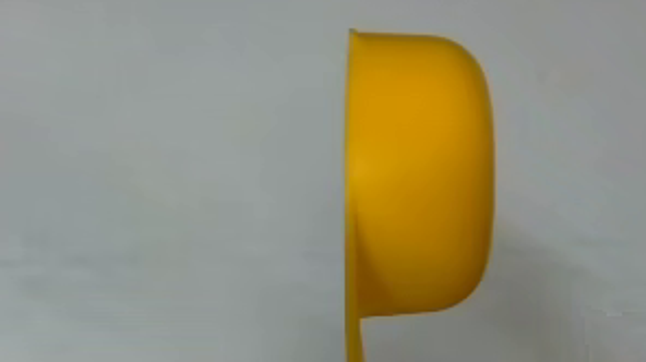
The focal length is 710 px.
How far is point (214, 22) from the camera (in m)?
0.394
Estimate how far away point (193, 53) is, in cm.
40.5
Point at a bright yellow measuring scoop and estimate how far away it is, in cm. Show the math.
Location: (417, 166)
Edge pixels: (345, 255), (485, 255)
Size in the image = 485 − 345 = 140 px
Real size ≈ 2.2 cm
Distance from the camera = focal length × real size ÷ size in the image = 710 × 2.2 ÷ 140 = 11.2 cm
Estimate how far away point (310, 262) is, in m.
0.515
